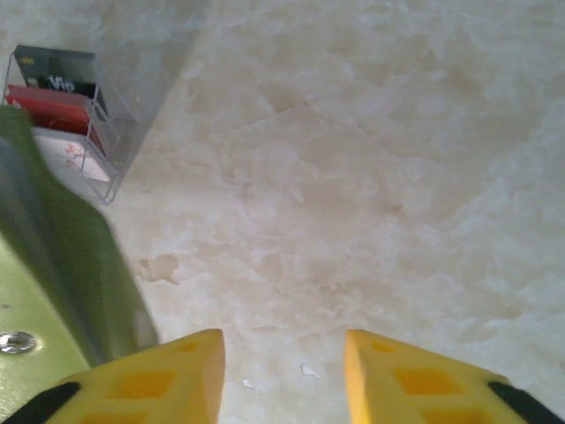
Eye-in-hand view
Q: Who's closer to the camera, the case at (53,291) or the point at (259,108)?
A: The case at (53,291)
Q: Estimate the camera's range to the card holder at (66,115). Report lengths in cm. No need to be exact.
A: 31 centimetres
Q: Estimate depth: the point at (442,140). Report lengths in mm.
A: 301 millimetres
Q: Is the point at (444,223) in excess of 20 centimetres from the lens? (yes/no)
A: Yes
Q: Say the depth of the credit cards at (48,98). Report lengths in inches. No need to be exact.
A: 12 inches
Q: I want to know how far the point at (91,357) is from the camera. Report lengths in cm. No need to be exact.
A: 9 centimetres
